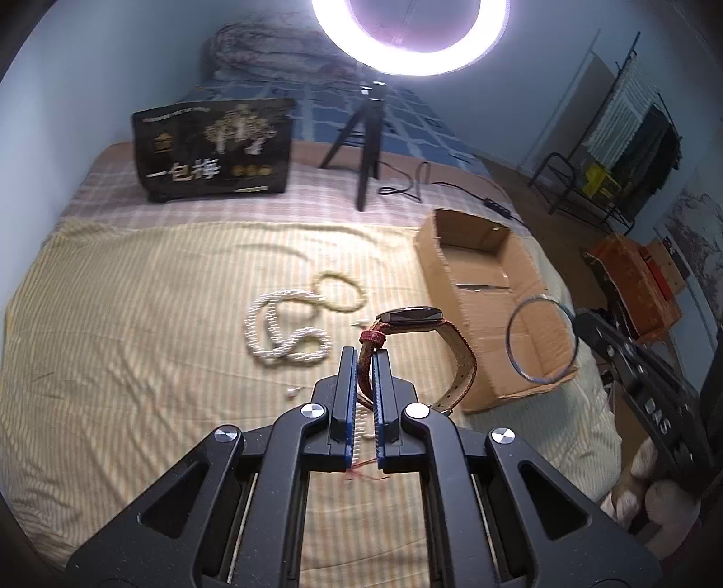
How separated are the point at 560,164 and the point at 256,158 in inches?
91.23

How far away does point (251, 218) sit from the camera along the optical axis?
0.35 meters

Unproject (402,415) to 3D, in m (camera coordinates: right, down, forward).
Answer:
(0.011, 0.037, 0.073)

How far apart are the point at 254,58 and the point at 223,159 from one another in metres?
0.81

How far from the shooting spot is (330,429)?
69 millimetres

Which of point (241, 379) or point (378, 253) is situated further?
point (378, 253)

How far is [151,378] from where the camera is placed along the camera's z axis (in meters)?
0.20

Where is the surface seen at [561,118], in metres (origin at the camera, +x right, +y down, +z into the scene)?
(1.562, -1.306, 1.458)

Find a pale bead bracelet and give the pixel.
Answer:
(339, 291)

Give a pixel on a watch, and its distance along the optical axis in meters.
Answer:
[418, 343], 0.305 meters

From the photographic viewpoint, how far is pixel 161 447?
0.17 m

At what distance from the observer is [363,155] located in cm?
39.5

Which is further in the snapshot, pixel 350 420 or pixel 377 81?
pixel 377 81

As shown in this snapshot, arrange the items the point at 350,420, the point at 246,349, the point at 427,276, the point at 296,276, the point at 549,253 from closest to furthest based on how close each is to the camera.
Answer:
the point at 350,420 → the point at 246,349 → the point at 296,276 → the point at 427,276 → the point at 549,253

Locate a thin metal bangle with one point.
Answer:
(542, 339)

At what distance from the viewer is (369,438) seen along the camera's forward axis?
23.2cm

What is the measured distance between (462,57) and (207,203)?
16.86 inches

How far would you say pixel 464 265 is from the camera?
1.310 ft

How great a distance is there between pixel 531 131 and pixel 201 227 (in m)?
2.27

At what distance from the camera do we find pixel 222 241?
313 millimetres

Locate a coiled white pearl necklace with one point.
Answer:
[285,333]

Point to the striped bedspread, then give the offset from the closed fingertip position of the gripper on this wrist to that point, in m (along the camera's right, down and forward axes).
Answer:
[135,362], offset (-0.224, 0.041, 0.069)
